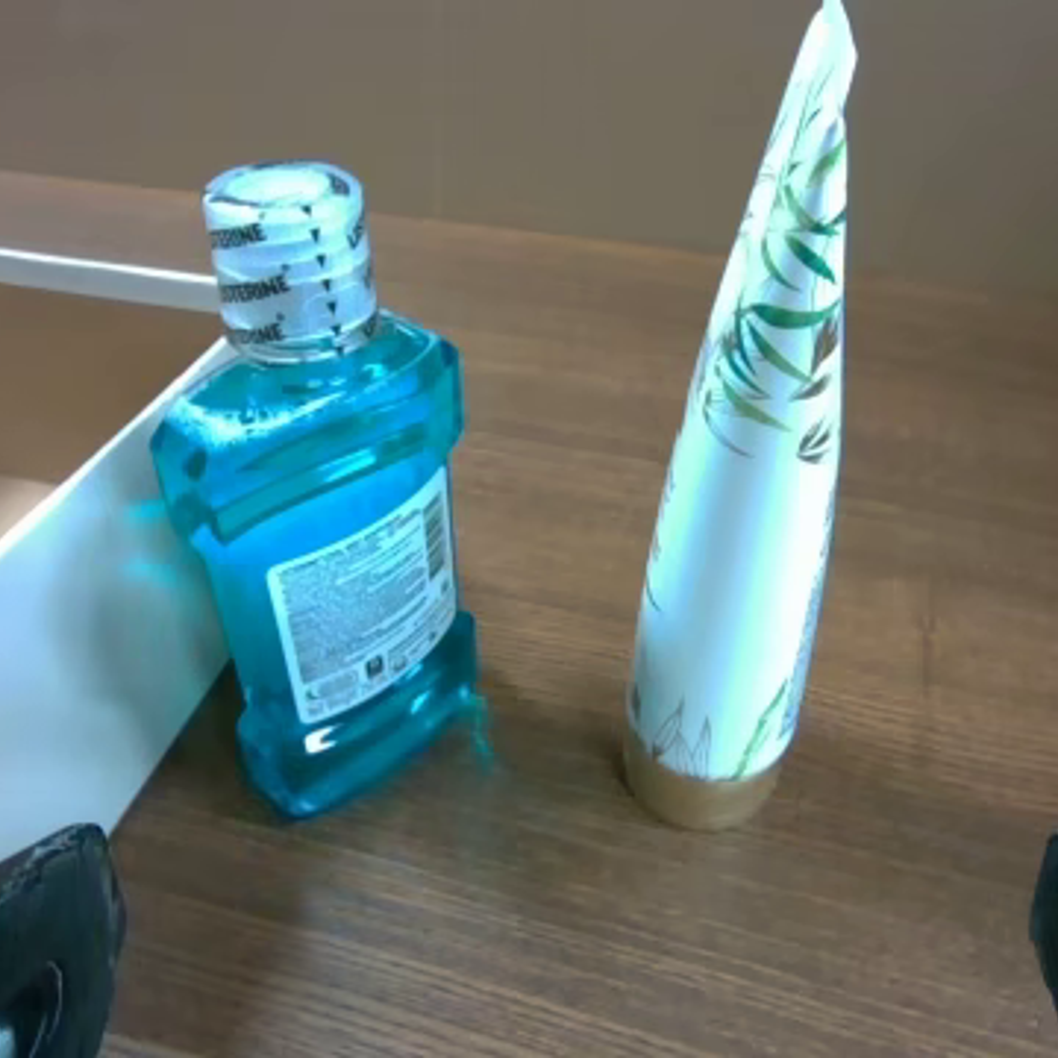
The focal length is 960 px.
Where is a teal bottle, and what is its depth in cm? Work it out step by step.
Pixel: (307, 439)
Edge pixels: (165, 496), (446, 480)
Size in the image = √((446 − 165)² + (496 − 480)²) = 281 px
True size ≈ 6.6 cm
Distance from the camera = focal length × true size ÷ size in the image = 960 × 6.6 ÷ 281 = 22.5 cm
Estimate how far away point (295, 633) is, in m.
0.234
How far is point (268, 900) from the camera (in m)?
0.258
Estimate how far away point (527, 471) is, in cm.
41.4
